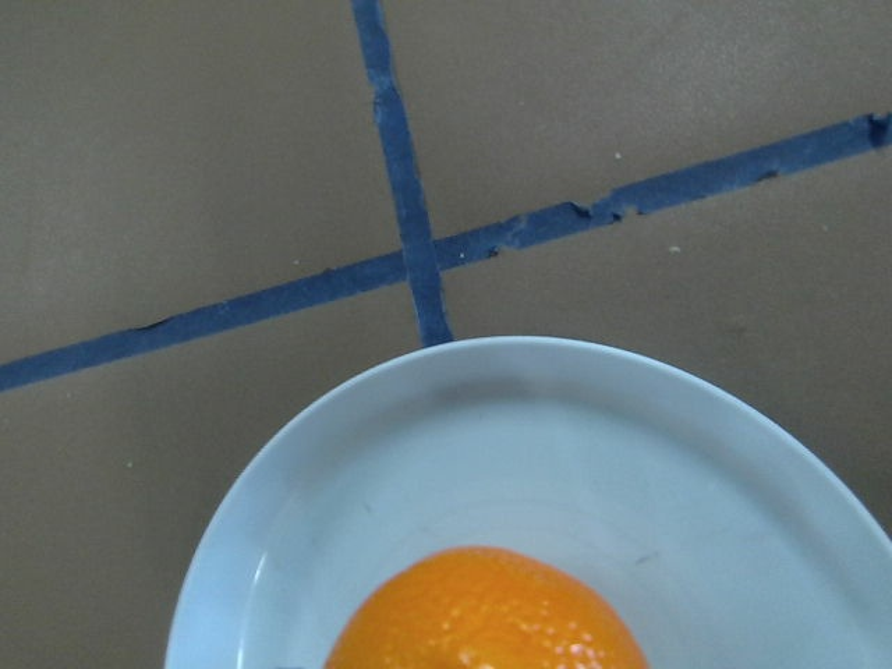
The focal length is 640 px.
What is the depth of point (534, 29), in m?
0.20
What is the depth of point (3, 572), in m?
0.22
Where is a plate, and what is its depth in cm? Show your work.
Location: (558, 446)
Opposite edges: (222, 503), (859, 503)
Apparent span = 859 - 222 = 637 px
Physical span ≈ 15.7 cm
Distance from the camera = focal length × physical span / apparent span = 640 × 15.7 / 637 = 15.8 cm
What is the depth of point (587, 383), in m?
0.17
